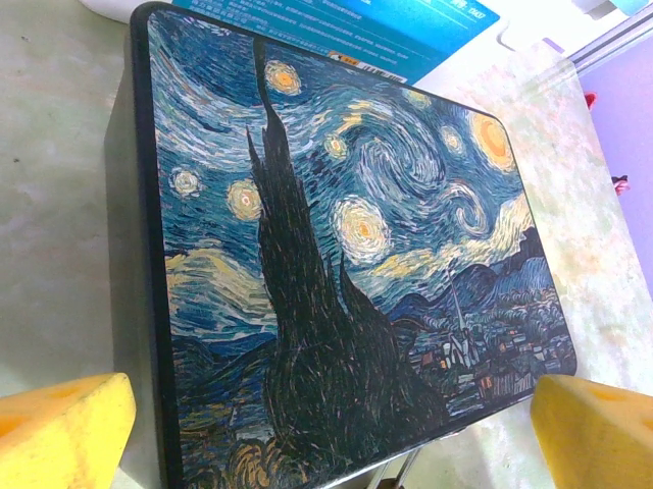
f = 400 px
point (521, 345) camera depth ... 21.5 cm
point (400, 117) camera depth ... 21.2 cm
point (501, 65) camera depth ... 52.7 cm
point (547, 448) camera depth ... 8.8 cm
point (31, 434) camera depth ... 6.4 cm
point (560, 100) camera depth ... 62.0 cm
